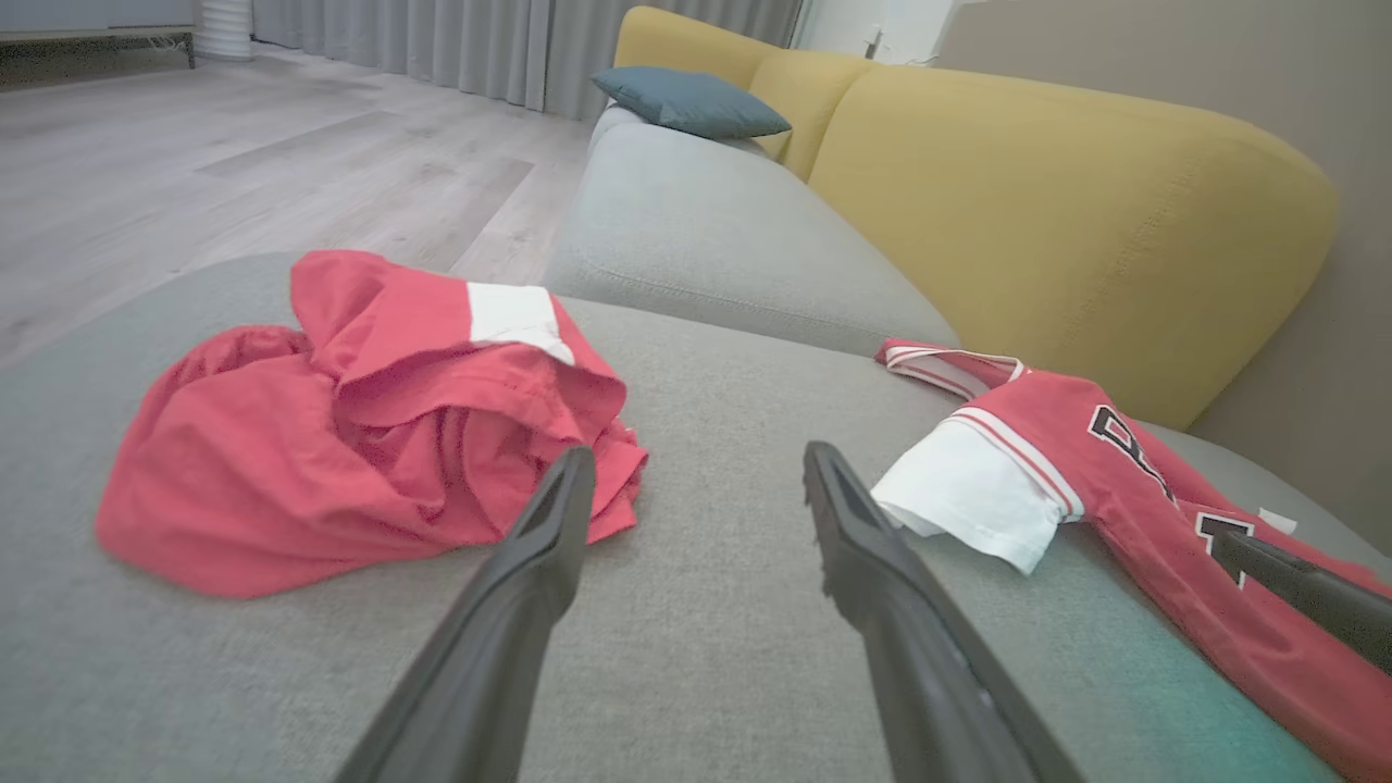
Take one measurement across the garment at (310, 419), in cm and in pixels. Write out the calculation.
True size ≈ 19.0 cm
Edges: (119, 451), (610, 370)
Size in the image = √((610 - 119)² + (451 - 370)²) = 498 px
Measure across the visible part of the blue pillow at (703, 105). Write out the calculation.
True size ≈ 63.9 cm
Edges: (594, 76), (789, 128)
Size in the image = √((789 - 594)² + (128 - 76)²) = 202 px
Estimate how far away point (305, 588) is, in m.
0.18
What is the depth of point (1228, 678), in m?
0.25
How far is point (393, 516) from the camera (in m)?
0.17
